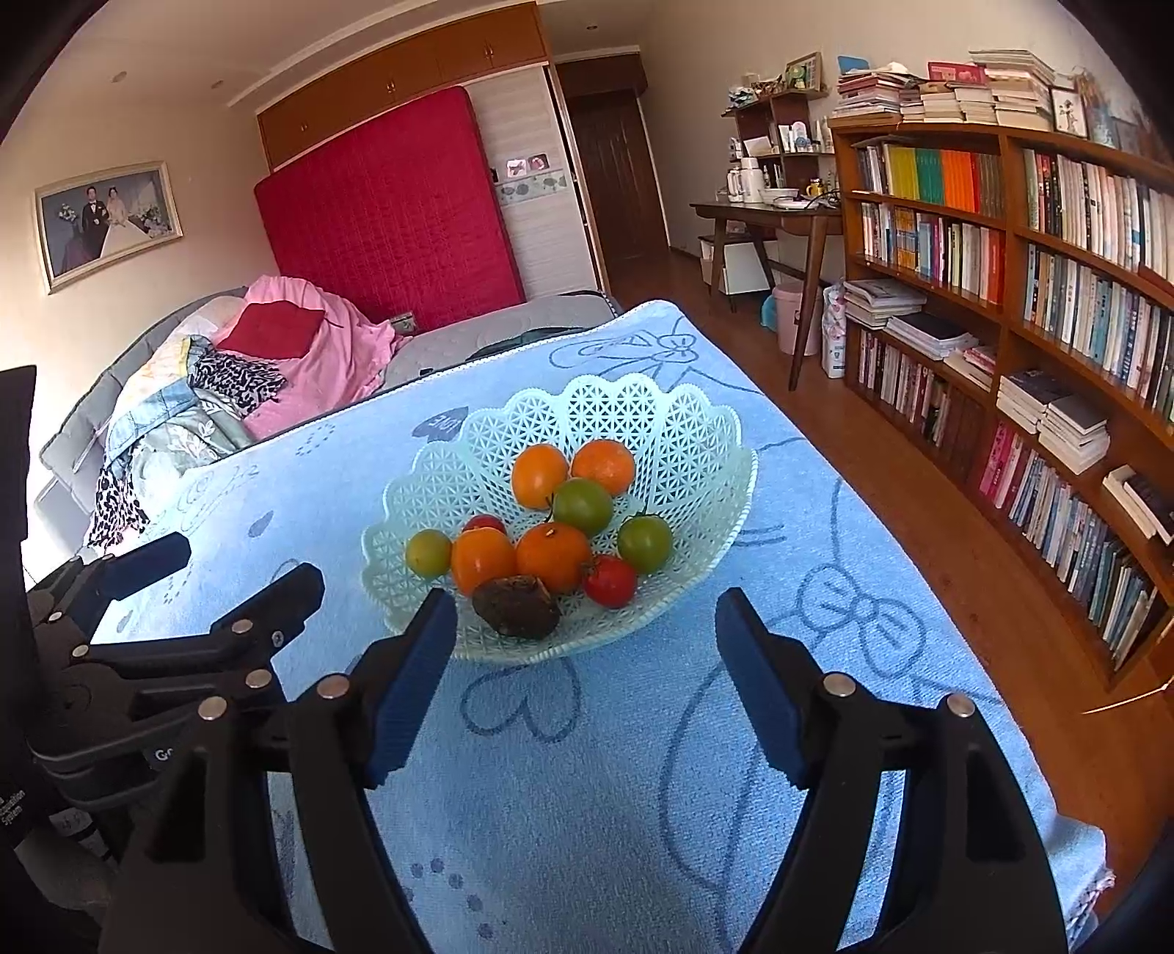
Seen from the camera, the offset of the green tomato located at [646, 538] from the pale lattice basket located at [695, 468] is 3.4 centimetres to the left, 3.6 centimetres down and 3.6 centimetres back.
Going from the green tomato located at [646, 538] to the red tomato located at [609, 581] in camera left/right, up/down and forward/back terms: 1.9 centimetres to the left, 1.9 centimetres down and 1.1 centimetres back.
